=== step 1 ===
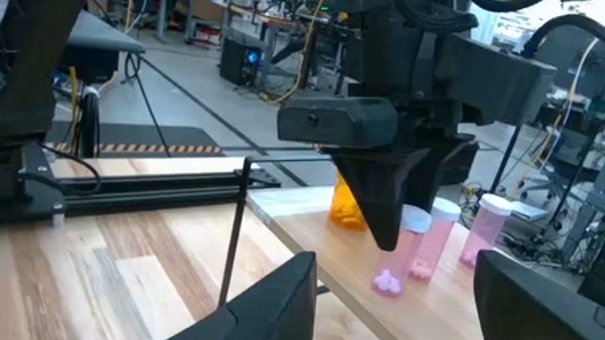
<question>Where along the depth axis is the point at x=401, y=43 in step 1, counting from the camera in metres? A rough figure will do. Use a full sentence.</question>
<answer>The depth of the point at x=401, y=43 in step 1 is 0.25 m.</answer>
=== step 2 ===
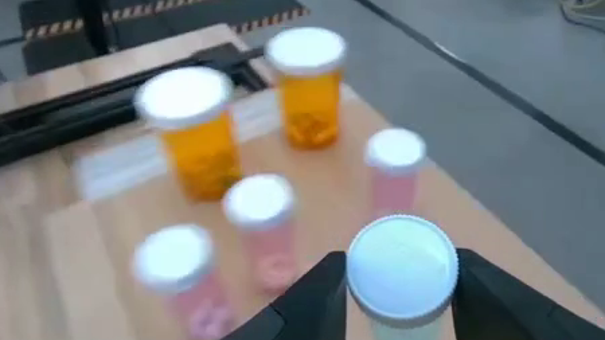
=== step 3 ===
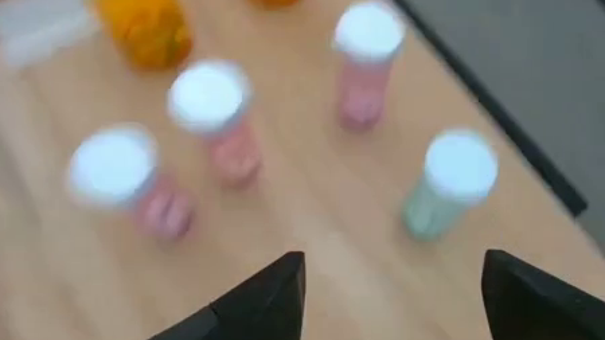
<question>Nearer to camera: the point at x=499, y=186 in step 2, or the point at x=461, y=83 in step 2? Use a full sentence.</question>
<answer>Between the point at x=499, y=186 in step 2 and the point at x=461, y=83 in step 2, the lens is nearest to the point at x=499, y=186 in step 2.</answer>
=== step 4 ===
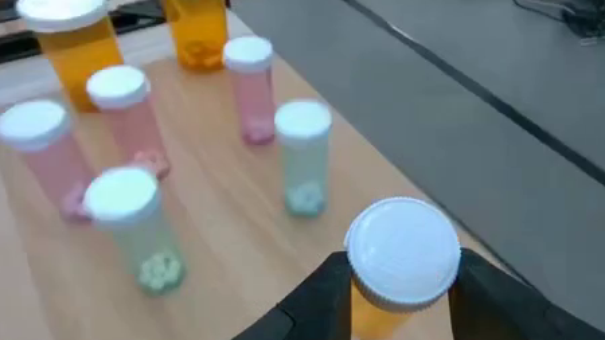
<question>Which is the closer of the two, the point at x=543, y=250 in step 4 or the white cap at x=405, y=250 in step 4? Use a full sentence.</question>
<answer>Between the point at x=543, y=250 in step 4 and the white cap at x=405, y=250 in step 4, the one more in the foreground is the white cap at x=405, y=250 in step 4.</answer>
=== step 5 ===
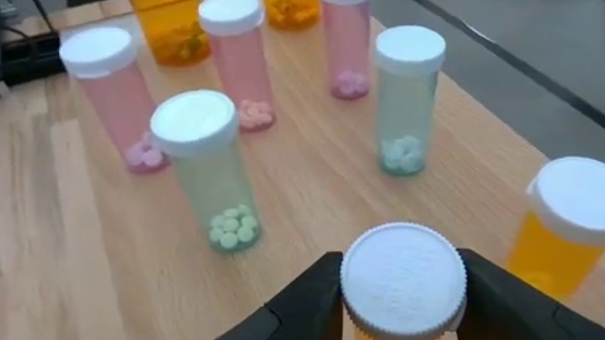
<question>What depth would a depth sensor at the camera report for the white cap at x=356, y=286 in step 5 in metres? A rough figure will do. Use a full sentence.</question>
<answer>The estimated depth of the white cap at x=356, y=286 in step 5 from the camera is 0.09 m.</answer>
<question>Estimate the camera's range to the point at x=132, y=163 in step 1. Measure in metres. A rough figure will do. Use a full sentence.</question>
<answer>Looking through the camera, the point at x=132, y=163 in step 1 is about 0.76 m away.</answer>
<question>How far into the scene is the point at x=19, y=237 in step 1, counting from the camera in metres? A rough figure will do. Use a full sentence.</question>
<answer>The point at x=19, y=237 in step 1 sits 0.52 m from the camera.</answer>
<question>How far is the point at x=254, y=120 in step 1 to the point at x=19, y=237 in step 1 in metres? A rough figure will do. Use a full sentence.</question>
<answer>The estimated distance from the point at x=19, y=237 in step 1 to the point at x=254, y=120 in step 1 is 3.60 m.</answer>
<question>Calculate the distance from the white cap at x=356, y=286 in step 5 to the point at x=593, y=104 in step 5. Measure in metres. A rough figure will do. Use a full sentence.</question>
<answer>The actual distance between the white cap at x=356, y=286 in step 5 and the point at x=593, y=104 in step 5 is close to 2.06 m.</answer>
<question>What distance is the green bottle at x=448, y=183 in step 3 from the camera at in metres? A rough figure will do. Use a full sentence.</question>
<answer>In camera coordinates, the green bottle at x=448, y=183 in step 3 has a depth of 0.15 m.</answer>
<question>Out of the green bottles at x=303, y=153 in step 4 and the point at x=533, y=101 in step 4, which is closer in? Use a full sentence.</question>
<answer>Looking at the green bottles at x=303, y=153 in step 4 and the point at x=533, y=101 in step 4, the camera sits closer to the green bottles at x=303, y=153 in step 4.</answer>
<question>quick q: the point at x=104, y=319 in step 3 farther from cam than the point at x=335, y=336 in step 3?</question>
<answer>yes</answer>
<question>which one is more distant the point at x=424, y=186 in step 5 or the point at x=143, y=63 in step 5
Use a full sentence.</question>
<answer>Between the point at x=424, y=186 in step 5 and the point at x=143, y=63 in step 5, the object deeper in the scene is the point at x=143, y=63 in step 5.</answer>
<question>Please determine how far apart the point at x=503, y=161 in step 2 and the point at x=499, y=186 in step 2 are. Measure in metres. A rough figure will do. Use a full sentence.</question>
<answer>The actual distance between the point at x=503, y=161 in step 2 and the point at x=499, y=186 in step 2 is close to 0.14 m.</answer>
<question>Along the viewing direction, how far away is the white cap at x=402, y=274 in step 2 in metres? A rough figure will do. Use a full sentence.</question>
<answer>Judging by eye, the white cap at x=402, y=274 in step 2 is 0.10 m from the camera.</answer>
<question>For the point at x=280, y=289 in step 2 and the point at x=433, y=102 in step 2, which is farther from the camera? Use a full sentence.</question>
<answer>Looking at the point at x=280, y=289 in step 2 and the point at x=433, y=102 in step 2, the one further back is the point at x=433, y=102 in step 2.</answer>
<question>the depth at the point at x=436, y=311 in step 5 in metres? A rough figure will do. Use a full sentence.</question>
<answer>The distance between the camera and the point at x=436, y=311 in step 5 comes out to 0.08 m.</answer>
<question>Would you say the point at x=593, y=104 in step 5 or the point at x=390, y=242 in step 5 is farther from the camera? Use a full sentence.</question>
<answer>Of the point at x=593, y=104 in step 5 and the point at x=390, y=242 in step 5, the more remote from the camera is the point at x=593, y=104 in step 5.</answer>
